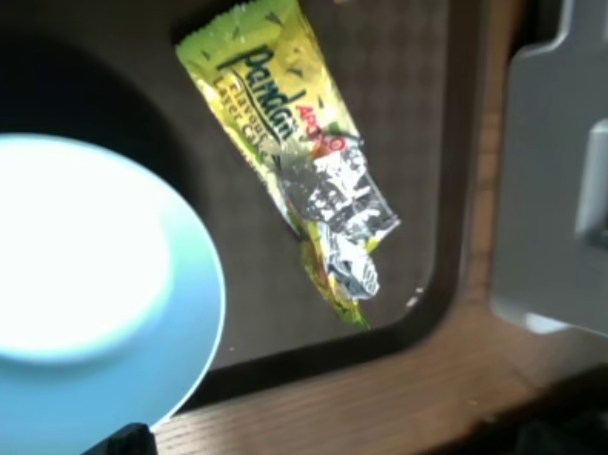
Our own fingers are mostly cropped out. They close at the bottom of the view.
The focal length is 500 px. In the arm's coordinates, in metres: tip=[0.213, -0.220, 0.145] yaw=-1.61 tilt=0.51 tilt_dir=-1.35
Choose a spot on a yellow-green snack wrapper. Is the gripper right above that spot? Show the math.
Yellow-green snack wrapper: pixel (248, 56)
Where the gripper would land: (181, 266)
Offset right in the image: about 0.037 m
Offset up in the image: about 0.080 m
Image right, in the arm's axes = (cos(yaw), sin(yaw)) = (cos(-1.61), sin(-1.61)) = (-0.039, -0.999)
Image up, in the arm's axes = (-sin(yaw), cos(yaw)) = (0.999, -0.039)
Move = offset right * image right + offset up * image up = 0.037 * (-0.039, -0.999) + 0.080 * (0.999, -0.039) = (0.078, -0.040) m
New position = tip + move = (0.213, -0.220) + (0.078, -0.040) = (0.291, -0.260) m
Distance to move = sqrt(0.078^2 + (-0.040)^2) = 0.088 m
Lined up (within 0.02 m)? 0.088 >= 0.02, so no
